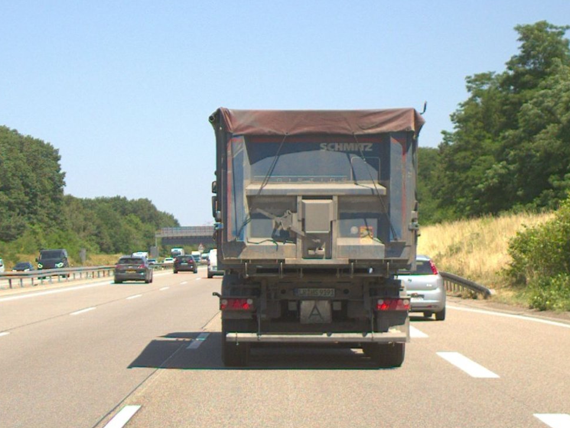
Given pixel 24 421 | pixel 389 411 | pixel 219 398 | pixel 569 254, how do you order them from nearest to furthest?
pixel 24 421 < pixel 389 411 < pixel 219 398 < pixel 569 254

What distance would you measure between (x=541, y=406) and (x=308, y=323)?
7.23 m

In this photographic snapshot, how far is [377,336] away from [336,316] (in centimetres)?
70

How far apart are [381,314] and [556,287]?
34369mm

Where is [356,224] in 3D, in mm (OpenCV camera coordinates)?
(866, 134, 24563)

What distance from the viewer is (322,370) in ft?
85.3

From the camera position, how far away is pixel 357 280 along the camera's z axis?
25.2 meters

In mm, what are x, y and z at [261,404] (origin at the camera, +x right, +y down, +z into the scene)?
(-235, 1891, 20200)

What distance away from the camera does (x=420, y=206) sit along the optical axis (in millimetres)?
24513

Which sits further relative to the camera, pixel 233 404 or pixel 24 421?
pixel 233 404

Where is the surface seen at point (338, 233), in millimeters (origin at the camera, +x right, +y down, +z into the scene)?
(639, 239, 24530)

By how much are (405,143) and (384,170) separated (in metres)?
0.41

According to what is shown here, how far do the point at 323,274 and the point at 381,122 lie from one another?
6.54ft

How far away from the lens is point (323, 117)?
2451 centimetres

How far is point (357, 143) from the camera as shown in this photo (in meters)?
24.6

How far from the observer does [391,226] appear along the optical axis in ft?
80.7

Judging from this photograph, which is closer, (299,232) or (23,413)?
(23,413)

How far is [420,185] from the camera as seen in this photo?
24505 millimetres

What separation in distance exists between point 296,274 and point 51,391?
405cm

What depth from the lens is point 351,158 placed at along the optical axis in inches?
967

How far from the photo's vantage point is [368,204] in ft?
80.4

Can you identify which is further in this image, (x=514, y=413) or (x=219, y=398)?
(x=219, y=398)

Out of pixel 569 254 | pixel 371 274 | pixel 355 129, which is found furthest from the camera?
pixel 569 254
